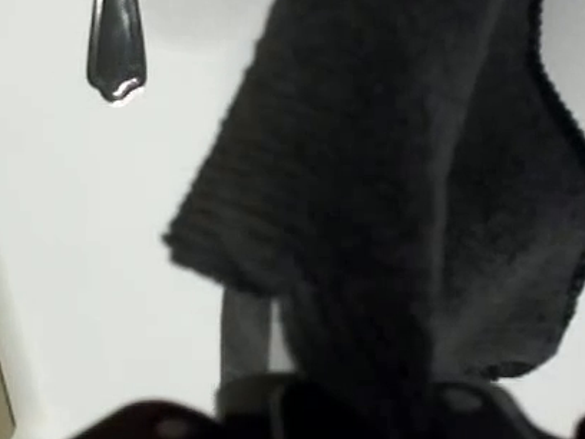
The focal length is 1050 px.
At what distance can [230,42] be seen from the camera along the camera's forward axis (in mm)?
368

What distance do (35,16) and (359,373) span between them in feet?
0.914

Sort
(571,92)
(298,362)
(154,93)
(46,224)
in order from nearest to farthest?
(298,362), (571,92), (154,93), (46,224)

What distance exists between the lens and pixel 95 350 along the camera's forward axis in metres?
0.447

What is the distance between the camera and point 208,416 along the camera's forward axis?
0.405ft

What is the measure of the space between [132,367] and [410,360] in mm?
323

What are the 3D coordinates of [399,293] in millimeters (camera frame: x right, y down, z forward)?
(14, 10, 143)

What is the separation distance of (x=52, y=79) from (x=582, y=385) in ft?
0.745

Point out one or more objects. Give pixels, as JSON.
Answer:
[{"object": "black rag", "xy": [380, 91]}]

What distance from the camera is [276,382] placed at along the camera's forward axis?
0.452 feet

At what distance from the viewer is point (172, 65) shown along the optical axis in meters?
0.376

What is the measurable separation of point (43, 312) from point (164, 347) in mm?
55

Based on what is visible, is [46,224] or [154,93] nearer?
[154,93]

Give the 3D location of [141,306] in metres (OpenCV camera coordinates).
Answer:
(-0.063, 0.036, 0.431)

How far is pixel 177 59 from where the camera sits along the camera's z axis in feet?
1.230

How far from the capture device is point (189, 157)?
39.4 cm

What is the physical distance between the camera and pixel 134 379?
0.451m

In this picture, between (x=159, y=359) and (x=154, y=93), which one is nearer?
(x=154, y=93)
